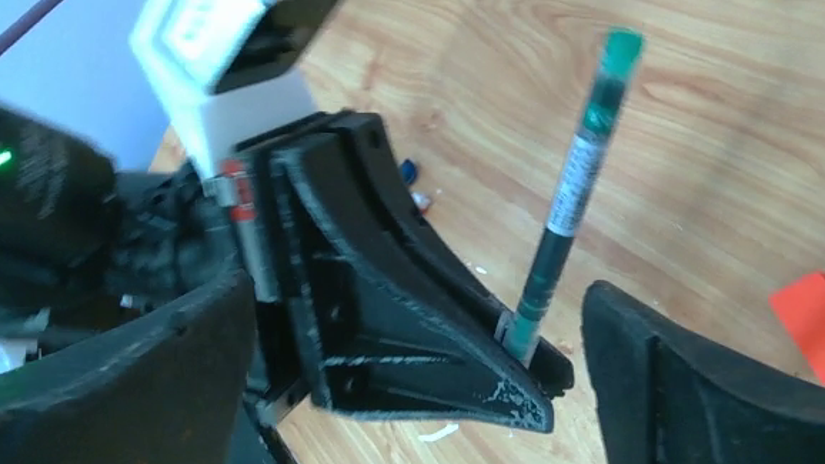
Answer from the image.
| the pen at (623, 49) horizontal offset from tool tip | 5 cm right |
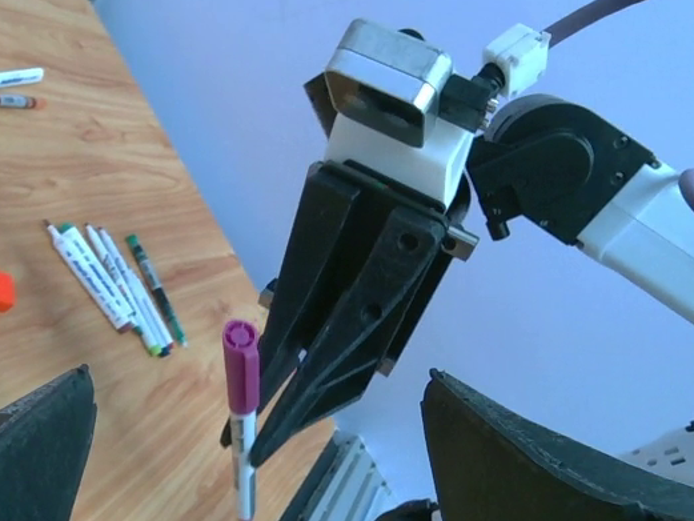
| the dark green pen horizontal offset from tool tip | 13 cm left |
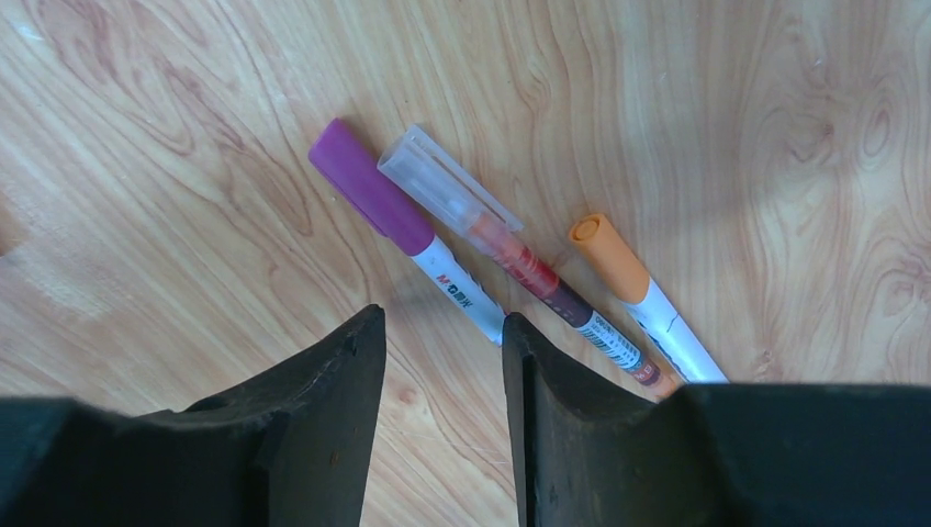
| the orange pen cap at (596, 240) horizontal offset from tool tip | 5 cm right |
